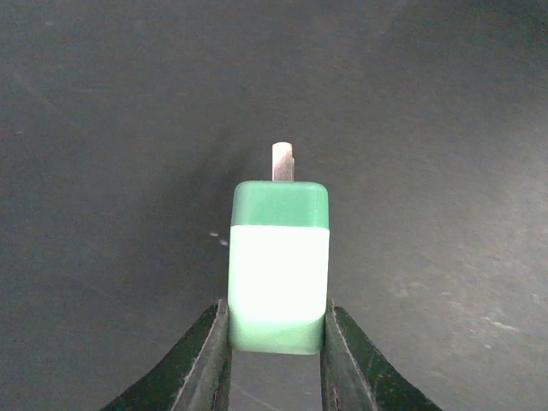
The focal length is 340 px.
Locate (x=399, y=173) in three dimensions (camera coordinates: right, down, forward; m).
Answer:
(0.054, -0.015, 0.145)

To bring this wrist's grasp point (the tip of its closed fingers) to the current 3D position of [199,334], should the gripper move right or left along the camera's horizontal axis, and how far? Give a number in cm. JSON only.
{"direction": "left", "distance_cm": 1.8}

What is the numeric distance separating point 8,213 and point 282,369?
0.456 ft

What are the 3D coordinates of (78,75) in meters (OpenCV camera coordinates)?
(-0.089, -0.060, 0.151)

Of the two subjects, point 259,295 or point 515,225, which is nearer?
point 259,295

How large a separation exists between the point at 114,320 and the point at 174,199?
0.192 feet

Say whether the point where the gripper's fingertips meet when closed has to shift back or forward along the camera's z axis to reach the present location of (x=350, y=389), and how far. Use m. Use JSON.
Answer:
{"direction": "back", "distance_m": 0.029}

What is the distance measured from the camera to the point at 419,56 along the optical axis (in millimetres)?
148

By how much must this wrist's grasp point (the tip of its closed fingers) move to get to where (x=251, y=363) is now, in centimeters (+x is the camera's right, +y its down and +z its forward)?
(-1.1, 3.3, 4.7)

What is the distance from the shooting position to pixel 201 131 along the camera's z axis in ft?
0.487

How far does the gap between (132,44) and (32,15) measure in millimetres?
49

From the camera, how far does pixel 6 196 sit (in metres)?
0.149

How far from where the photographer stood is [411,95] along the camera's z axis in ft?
0.482

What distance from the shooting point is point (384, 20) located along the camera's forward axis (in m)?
0.149

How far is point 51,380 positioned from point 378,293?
14.6 cm

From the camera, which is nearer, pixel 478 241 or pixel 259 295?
pixel 259 295

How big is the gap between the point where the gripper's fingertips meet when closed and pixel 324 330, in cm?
1.5

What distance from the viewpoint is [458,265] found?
0.143 meters

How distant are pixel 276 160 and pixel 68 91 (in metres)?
0.113

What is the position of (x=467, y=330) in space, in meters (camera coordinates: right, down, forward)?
(0.082, 0.052, 0.141)

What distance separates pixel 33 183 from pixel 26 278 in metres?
0.042

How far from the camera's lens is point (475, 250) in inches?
5.62

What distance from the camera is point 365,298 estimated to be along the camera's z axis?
14.3cm

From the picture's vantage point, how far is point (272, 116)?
5.82 inches
